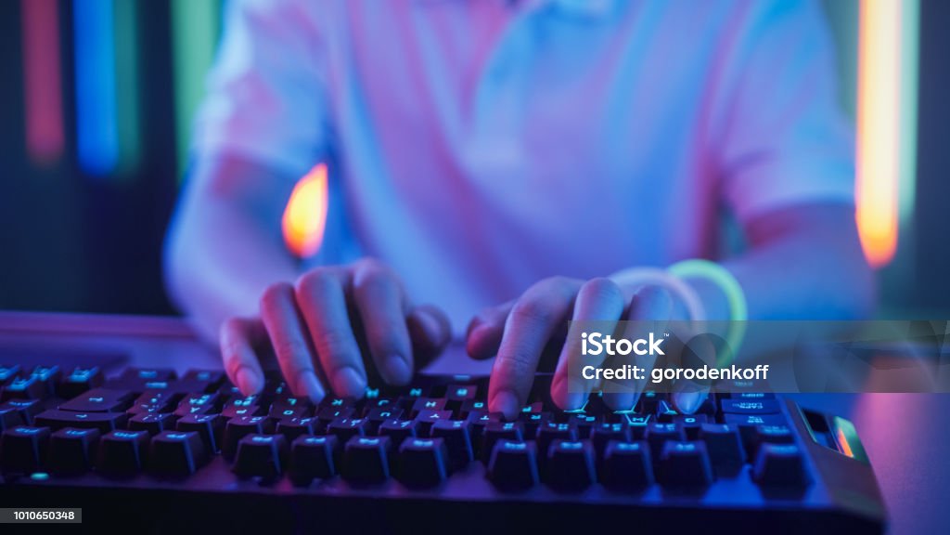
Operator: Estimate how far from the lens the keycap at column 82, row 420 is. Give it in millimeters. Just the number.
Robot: 405
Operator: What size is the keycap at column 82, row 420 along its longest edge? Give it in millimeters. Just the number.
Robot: 36
